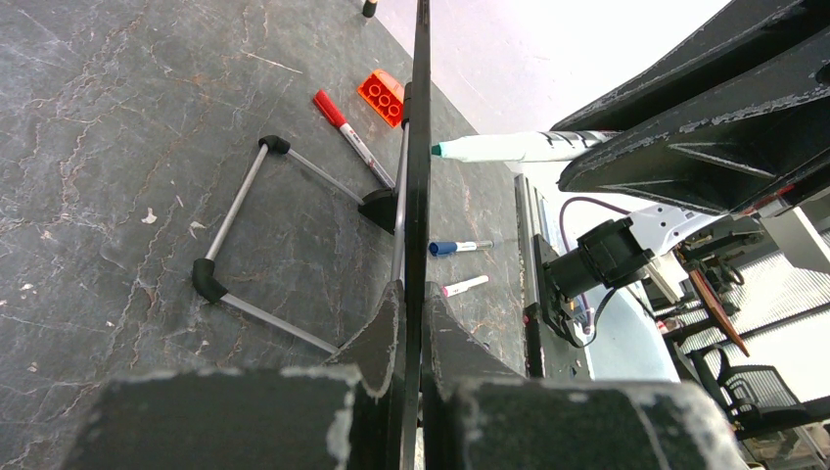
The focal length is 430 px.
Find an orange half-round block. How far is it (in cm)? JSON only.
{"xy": [382, 90], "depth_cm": 50.2}
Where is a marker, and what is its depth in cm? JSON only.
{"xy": [327, 107], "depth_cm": 41.6}
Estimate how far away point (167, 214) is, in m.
0.238
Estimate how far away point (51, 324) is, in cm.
17.3
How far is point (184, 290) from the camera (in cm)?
22.2
